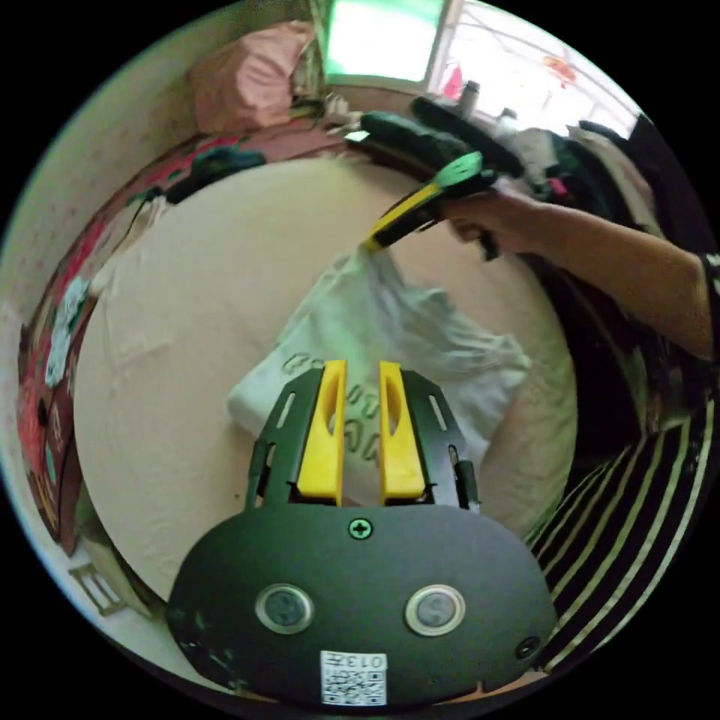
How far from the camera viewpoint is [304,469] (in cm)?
6.5

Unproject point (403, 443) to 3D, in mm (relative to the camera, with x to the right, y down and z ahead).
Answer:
(15, 29, 74)

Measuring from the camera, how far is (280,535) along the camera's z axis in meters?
0.04

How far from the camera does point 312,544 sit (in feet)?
0.13

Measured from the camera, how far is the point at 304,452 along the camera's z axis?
0.07m

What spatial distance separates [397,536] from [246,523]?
0.04m

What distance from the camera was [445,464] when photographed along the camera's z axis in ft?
0.22

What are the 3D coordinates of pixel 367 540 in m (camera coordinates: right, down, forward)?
(0.001, 0.043, 0.042)

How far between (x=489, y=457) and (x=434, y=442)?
21.7cm

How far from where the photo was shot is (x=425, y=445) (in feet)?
0.24

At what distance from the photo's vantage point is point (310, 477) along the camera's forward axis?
0.06m

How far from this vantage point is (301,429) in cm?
7.8

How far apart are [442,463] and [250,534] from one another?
0.213 feet

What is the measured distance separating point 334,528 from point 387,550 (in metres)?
0.01

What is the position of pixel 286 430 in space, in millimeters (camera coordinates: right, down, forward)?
(-31, 25, 78)

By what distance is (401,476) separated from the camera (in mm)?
64
